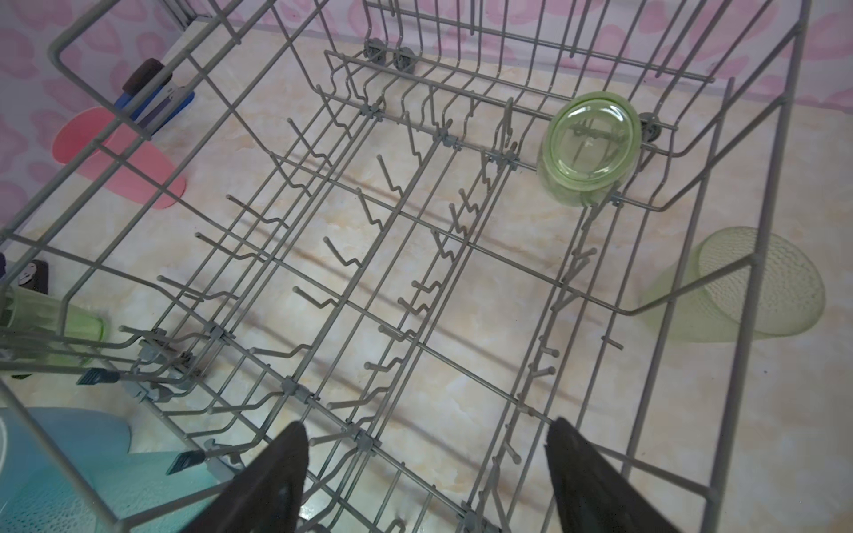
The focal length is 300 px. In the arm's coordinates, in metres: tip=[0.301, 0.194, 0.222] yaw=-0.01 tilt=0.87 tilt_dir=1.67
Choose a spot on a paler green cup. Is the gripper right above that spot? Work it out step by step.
Paler green cup: at (703, 320)
Where the gripper would land: (449, 412)
Gap right in the picture ~ 0.196 m
Gap up in the picture ~ 0.060 m
Picture right, in the arm's axes = (cos(yaw), sin(yaw)) = (cos(-0.01), sin(-0.01)) = (1.000, -0.010)
Picture up, in the arm's axes = (-sin(yaw), cos(yaw)) = (0.010, 1.000)
Move = gap right * picture right + gap up * picture up = 0.196 * (1.000, -0.010) + 0.060 * (0.010, 1.000) = (0.197, 0.058) m
New position = tip + move = (0.301, 0.194) + (0.197, 0.058) = (0.498, 0.252) m
Distance to move = sqrt(0.197**2 + 0.058**2) = 0.205 m
Lined up (within 0.02 m)? 0.205 >= 0.02, so no
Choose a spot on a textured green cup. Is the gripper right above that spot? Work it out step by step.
Textured green cup: at (591, 143)
Where the gripper would land: (449, 412)
Gap right in the picture ~ 0.119 m
Gap up in the picture ~ 0.176 m
Picture right, in the arm's axes = (cos(yaw), sin(yaw)) = (cos(-0.01), sin(-0.01)) = (1.000, -0.010)
Picture up, in the arm's axes = (-sin(yaw), cos(yaw)) = (0.010, 1.000)
Move = gap right * picture right + gap up * picture up = 0.119 * (1.000, -0.010) + 0.176 * (0.010, 1.000) = (0.121, 0.175) m
New position = tip + move = (0.301, 0.194) + (0.121, 0.175) = (0.422, 0.369) m
Distance to move = sqrt(0.121**2 + 0.175**2) = 0.213 m
Lined up (within 0.02 m)? 0.213 >= 0.02, so no
